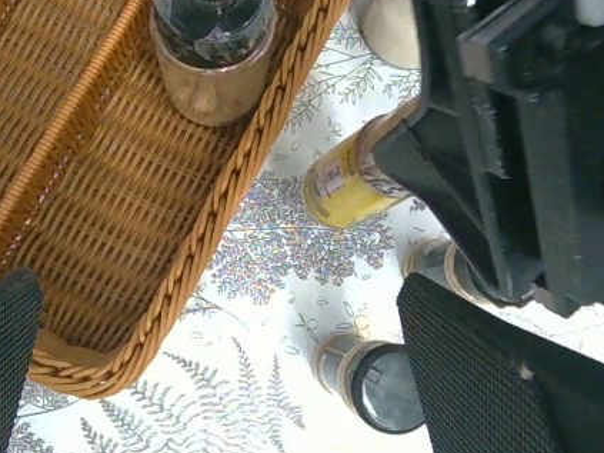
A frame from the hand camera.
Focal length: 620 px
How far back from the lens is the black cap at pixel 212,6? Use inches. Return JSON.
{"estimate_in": 10.7}

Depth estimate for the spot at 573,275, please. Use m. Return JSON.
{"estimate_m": 0.152}

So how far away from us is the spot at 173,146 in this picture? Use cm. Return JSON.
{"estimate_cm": 38.0}

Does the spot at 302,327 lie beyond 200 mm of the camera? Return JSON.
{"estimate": true}

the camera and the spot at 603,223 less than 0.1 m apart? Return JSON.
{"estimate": false}

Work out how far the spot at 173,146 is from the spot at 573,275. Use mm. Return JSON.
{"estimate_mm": 277}

